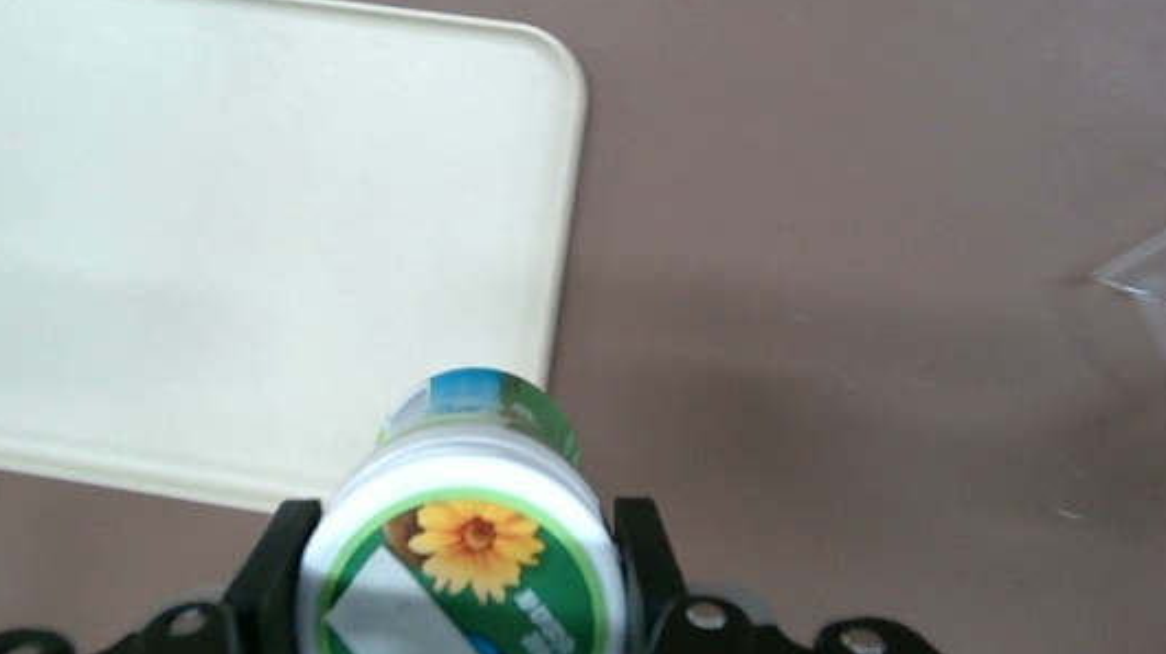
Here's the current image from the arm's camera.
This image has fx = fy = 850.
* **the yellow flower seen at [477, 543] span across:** 0.7 inches
